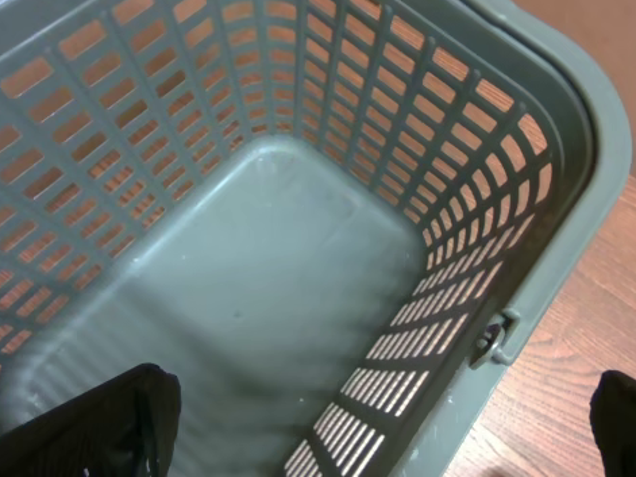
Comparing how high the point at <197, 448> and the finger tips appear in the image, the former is lower.
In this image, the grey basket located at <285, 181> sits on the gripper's left.
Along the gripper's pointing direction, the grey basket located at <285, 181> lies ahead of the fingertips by 14.6 inches.
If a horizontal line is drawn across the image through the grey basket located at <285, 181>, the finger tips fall below it.
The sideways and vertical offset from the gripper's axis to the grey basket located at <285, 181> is 4.0 inches to the left and 3.2 inches down.
